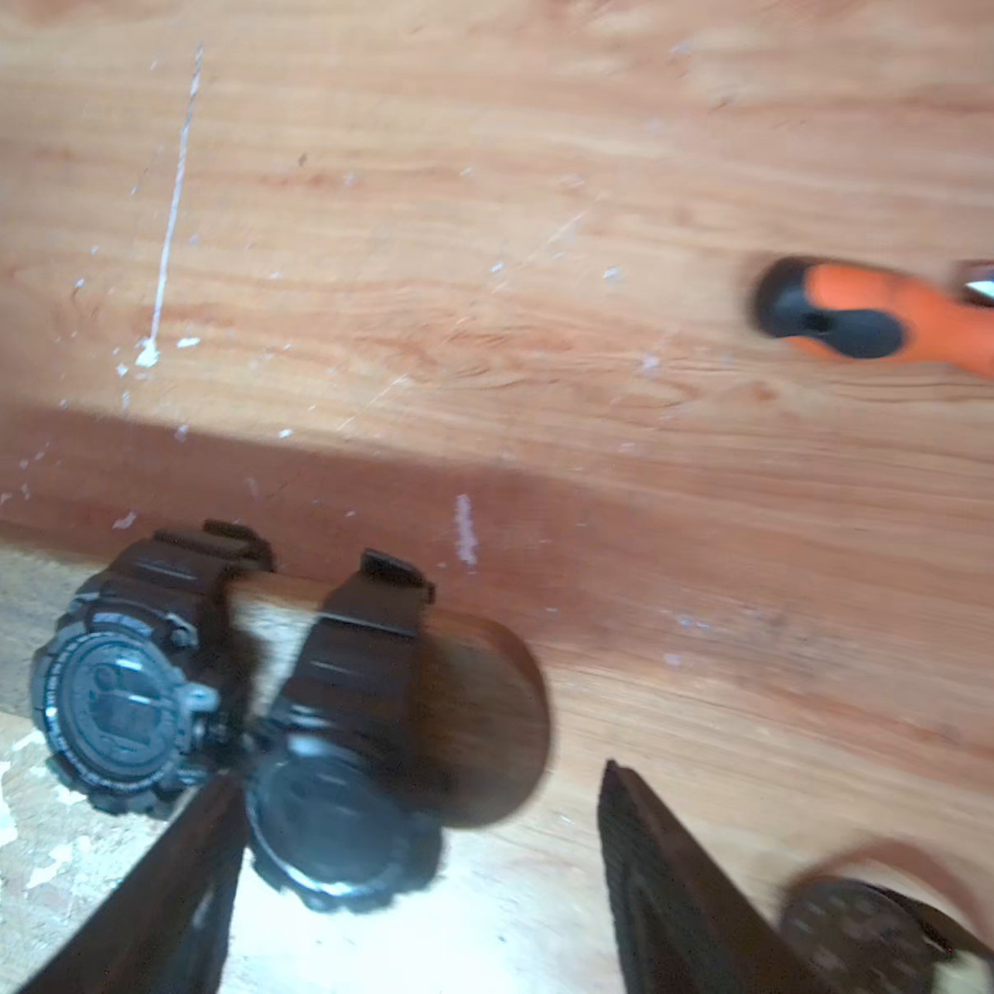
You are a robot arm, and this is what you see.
Prompt: To approach the black watch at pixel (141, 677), should a gripper at the image's centre head right or left in the picture?
Response: Left

Prompt: Would the NumPy slice img[:, :img.shape[1] // 2] include the black watch?
Response: Yes

